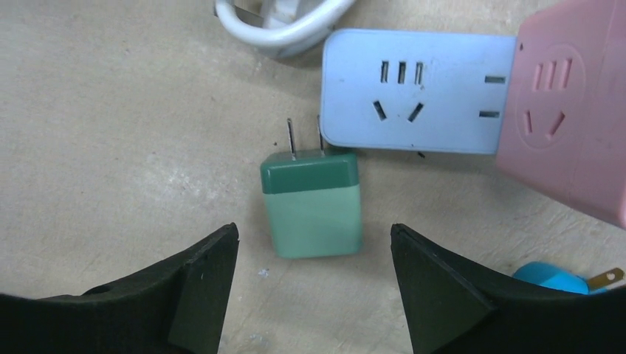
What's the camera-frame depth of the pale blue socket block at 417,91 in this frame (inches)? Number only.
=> 4.8
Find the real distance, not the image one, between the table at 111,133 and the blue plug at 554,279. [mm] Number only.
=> 227
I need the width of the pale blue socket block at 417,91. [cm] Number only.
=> 4.4
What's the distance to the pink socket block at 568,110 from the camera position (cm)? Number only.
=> 8.7
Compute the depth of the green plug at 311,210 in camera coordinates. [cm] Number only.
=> 13.9
